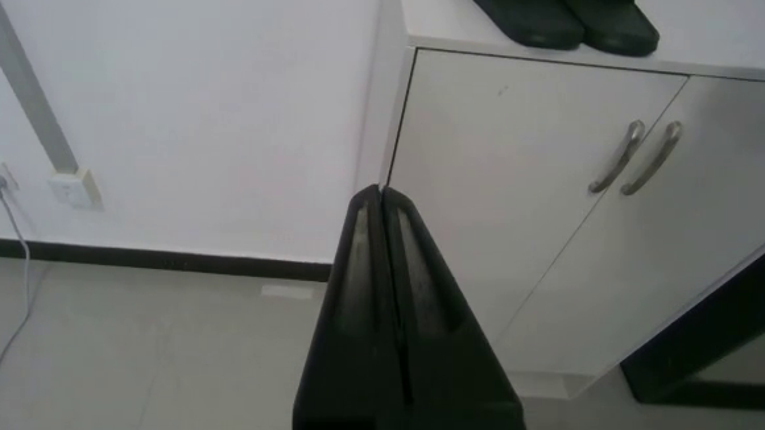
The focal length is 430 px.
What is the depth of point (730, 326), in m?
0.633
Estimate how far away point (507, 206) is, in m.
0.408
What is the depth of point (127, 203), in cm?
75.1
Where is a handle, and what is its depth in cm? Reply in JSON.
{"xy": [635, 135], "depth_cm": 34.4}
